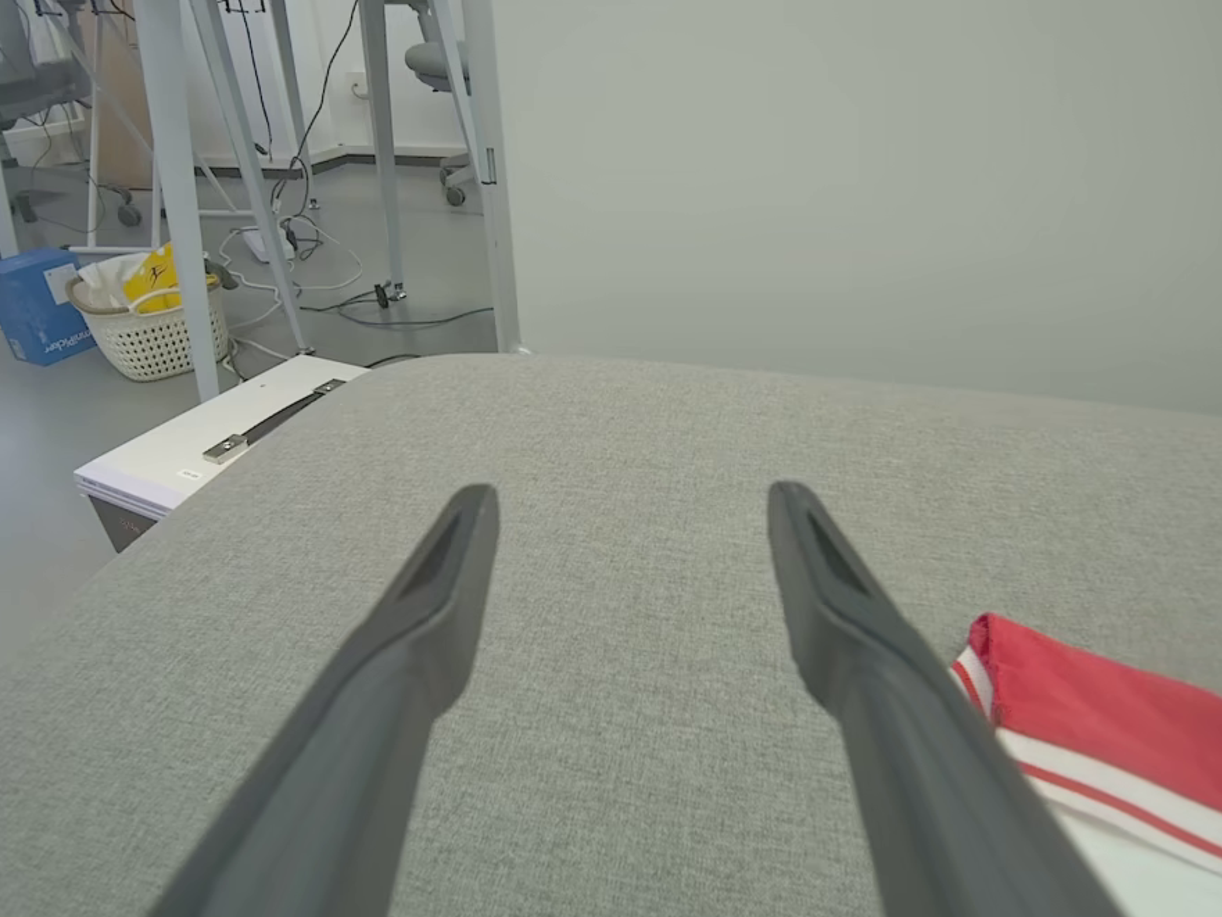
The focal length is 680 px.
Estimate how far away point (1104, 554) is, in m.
0.283
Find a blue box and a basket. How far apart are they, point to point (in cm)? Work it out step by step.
Blue box: at (24, 279), depth ≈ 132.8 cm
Basket: at (140, 339), depth ≈ 131.1 cm
Difference in the image plane ≈ 29.3 cm
Depth difference = 132.8 - 131.1 = 1.7 cm
Distance = √(difference in the image plane² + depth difference²) = √(29.3² + 1.7²) = 29.3 cm
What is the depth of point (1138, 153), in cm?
51.3
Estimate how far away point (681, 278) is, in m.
0.681
